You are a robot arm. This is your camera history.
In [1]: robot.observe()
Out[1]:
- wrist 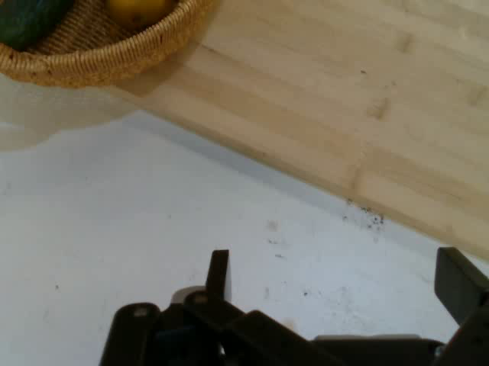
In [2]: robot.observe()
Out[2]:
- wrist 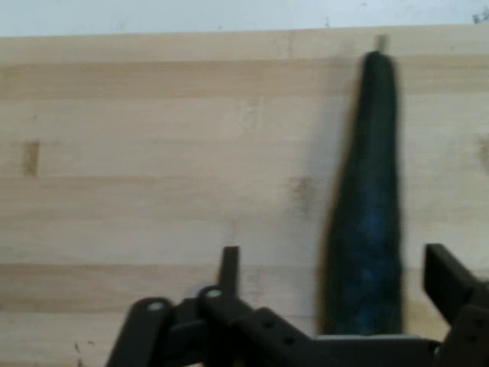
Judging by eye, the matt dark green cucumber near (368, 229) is 22.6 centimetres from the camera.
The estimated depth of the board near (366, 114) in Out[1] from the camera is 41.0 centimetres.
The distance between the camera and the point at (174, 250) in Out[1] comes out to 37.4 centimetres.
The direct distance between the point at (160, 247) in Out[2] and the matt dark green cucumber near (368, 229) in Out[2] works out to 10.9 centimetres.
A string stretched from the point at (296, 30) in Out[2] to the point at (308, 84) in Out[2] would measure 3.9 centimetres.
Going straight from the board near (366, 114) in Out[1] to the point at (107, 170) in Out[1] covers 23.1 centimetres.
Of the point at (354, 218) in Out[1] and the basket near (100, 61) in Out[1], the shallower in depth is the basket near (100, 61) in Out[1].
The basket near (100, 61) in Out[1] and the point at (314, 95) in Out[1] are 18.7 centimetres apart.
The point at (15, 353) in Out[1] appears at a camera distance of 34.8 centimetres.
